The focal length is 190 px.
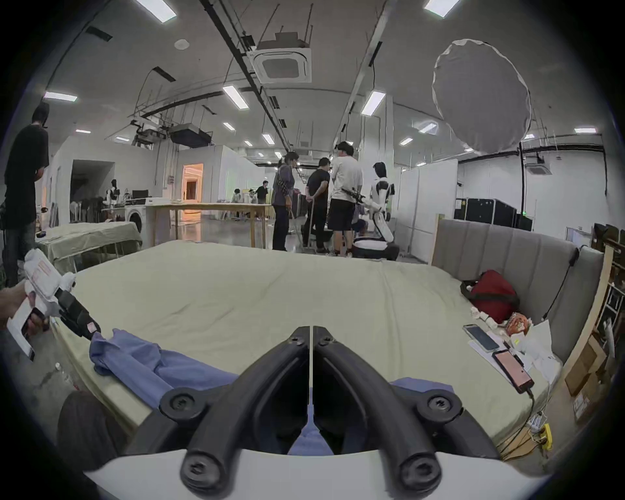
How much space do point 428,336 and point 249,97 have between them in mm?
7431

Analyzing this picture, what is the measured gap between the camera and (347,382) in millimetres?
61

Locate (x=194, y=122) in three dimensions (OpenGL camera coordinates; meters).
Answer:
(-4.539, 4.894, -4.998)

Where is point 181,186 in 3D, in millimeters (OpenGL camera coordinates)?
(-5435, 2642, -6144)

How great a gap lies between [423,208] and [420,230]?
1.319 ft

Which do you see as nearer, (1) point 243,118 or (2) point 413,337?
(2) point 413,337

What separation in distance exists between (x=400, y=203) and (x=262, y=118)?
6115 mm

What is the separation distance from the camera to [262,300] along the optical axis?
55.8cm

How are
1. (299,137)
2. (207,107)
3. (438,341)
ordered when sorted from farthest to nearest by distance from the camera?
(299,137) > (207,107) > (438,341)

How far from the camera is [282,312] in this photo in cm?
50.7

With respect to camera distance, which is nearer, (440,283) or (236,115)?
(440,283)

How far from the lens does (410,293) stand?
0.693m

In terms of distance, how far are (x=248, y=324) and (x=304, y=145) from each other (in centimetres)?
911.7

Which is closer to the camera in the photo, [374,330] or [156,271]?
[374,330]

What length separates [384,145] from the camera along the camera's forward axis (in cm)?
523.0

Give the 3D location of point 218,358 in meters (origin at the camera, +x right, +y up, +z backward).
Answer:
(-0.189, -0.217, -0.298)

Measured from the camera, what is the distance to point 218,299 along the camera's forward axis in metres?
0.523

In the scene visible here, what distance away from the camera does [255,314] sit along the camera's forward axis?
47.9 cm

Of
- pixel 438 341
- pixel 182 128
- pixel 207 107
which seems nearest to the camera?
pixel 438 341

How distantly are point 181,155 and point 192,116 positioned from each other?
179.8cm

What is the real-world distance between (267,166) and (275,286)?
7.951m

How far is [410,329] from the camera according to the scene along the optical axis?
1.469ft

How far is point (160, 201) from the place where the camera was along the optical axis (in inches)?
78.90
